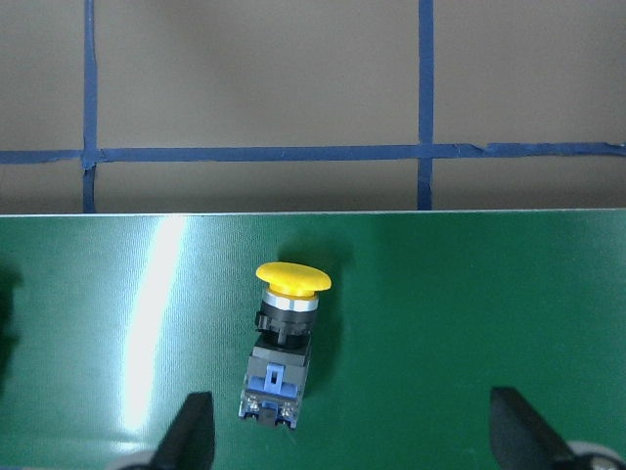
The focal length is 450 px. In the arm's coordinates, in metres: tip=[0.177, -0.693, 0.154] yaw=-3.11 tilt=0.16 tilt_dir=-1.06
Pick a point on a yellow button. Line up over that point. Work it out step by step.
Yellow button: pixel (290, 279)
Spot straight below the gripper: (350, 343)
Error right in the picture ≈ -0.030 m
Error up in the picture ≈ 0.037 m
Picture right, in the arm's axes = (cos(yaw), sin(yaw)) = (cos(-3.11), sin(-3.11)) = (-1.000, -0.032)
Picture up, in the arm's axes = (-sin(yaw), cos(yaw)) = (0.032, -1.000)
Move = error right · picture right + error up · picture up = -0.030 · (-1.000, -0.032) + 0.037 · (0.032, -1.000) = (0.031, -0.036) m
New position = tip + move = (0.177, -0.693) + (0.031, -0.036) = (0.208, -0.729) m
Distance to move = √(0.031² + (-0.036)²) = 0.048 m
Lined up before the move (within 0.02 m)? 0.048 ≥ 0.02, so no
